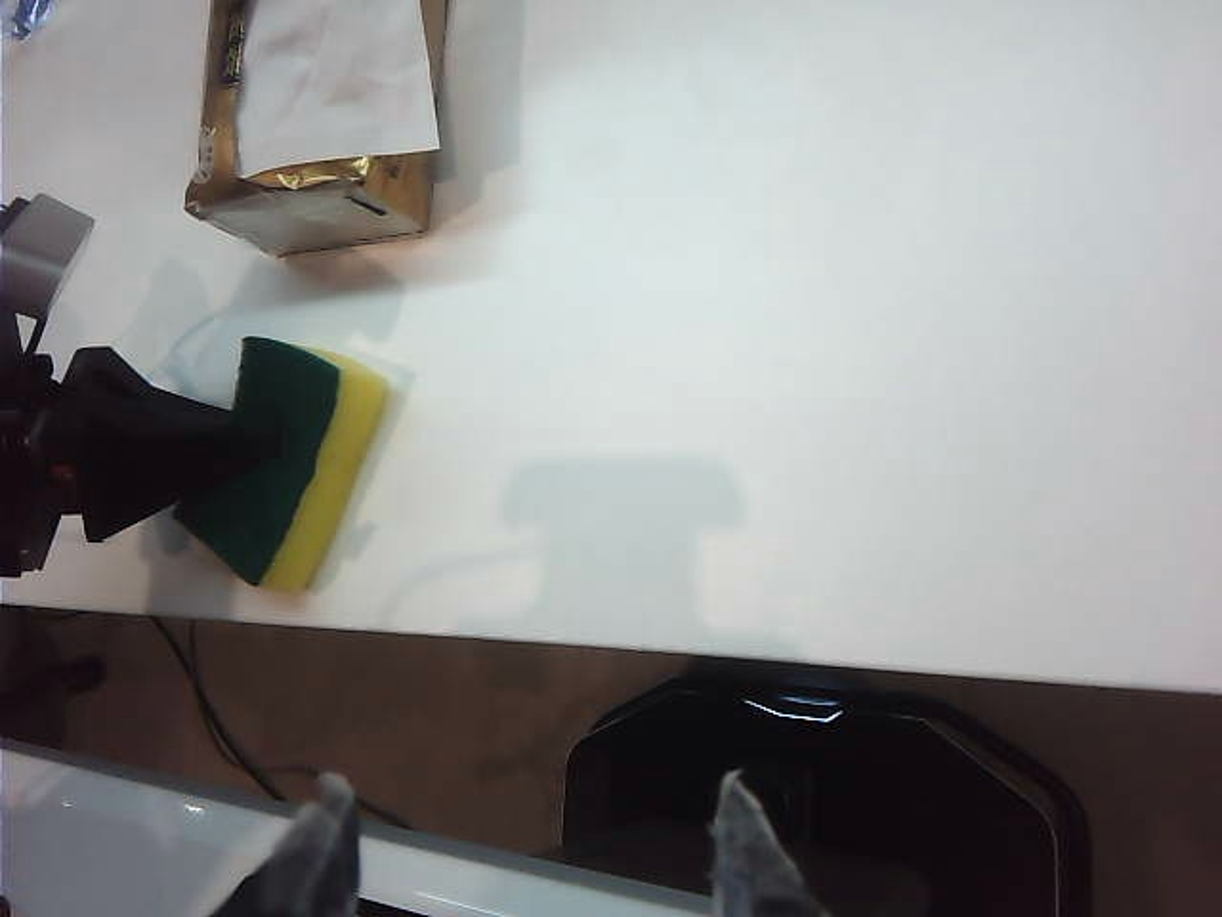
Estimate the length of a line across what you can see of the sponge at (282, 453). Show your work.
Real span ≈ 10.5 cm
Endpoints: (236, 572), (322, 352)
Apparent span = √((322 - 236)² + (572 - 352)²) = 236 px
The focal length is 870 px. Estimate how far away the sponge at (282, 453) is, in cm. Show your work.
Depth = focal length × real span / apparent span = 870 × 10.5 / 236 = 38.7 cm
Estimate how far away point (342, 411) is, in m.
0.375
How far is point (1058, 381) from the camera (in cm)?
26.4
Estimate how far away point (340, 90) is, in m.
0.352
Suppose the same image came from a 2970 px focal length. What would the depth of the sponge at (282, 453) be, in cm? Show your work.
Depth = focal length × real span / apparent span = 2970 × 10.5 / 236 = 132.1 cm
